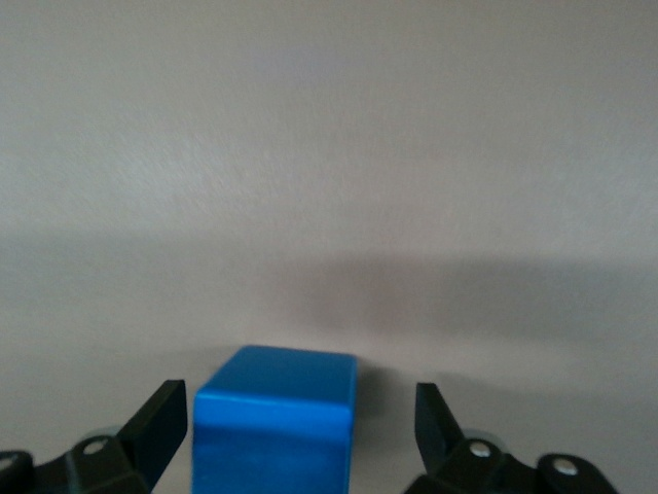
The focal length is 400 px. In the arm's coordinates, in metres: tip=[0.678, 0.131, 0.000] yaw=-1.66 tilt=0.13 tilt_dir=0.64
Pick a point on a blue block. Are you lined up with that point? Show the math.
Blue block: pixel (275, 412)
Where the gripper would land: (305, 393)
Offset right in the picture ≈ -0.002 m
Offset up in the picture ≈ 0.011 m (measured in the arm's xy plane; from this camera angle, the point appears below the landing spot)
Picture right, in the arm's axes = (cos(yaw), sin(yaw)) = (cos(-1.66), sin(-1.66)) = (-0.089, -0.996)
Picture up, in the arm's axes = (-sin(yaw), cos(yaw)) = (0.996, -0.089)
Move = offset right * picture right + offset up * picture up = -0.002 * (-0.089, -0.996) + 0.011 * (0.996, -0.089) = (0.011, 0.001) m
Target = tip + move = (0.678, 0.131) + (0.011, 0.001) = (0.689, 0.132) m
Distance to move = sqrt(0.011^2 + 0.001^2) = 0.011 m
Lined up (within 0.02 m)? 0.011 < 0.02, so yes
